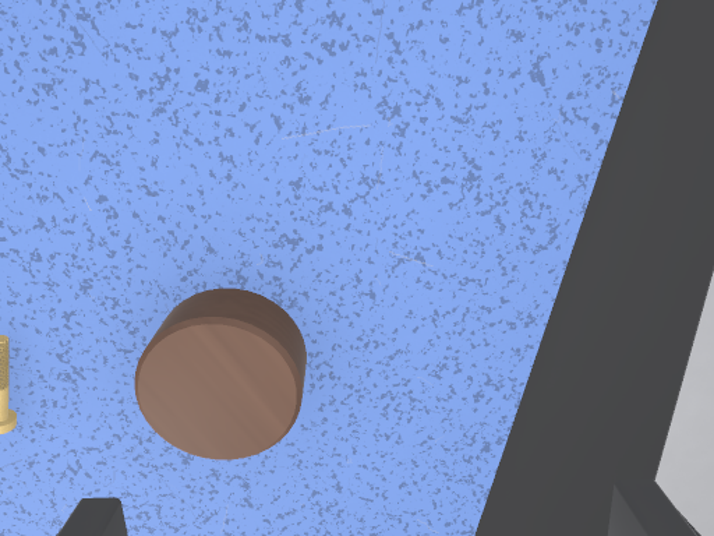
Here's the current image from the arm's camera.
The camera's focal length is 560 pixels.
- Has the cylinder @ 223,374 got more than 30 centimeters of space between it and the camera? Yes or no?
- no
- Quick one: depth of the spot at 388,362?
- Relative to the camera, the spot at 388,362 sits at a depth of 18.4 centimeters.
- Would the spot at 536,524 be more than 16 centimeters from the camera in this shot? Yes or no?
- yes
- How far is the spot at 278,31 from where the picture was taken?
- The camera's distance to the spot at 278,31 comes out to 14.8 centimeters.
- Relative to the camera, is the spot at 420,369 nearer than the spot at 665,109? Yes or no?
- no
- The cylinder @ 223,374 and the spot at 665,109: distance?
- The actual distance between the cylinder @ 223,374 and the spot at 665,109 is close to 14.4 centimeters.
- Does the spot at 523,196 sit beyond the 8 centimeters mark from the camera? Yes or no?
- yes
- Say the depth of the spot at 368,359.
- The depth of the spot at 368,359 is 18.3 centimeters.
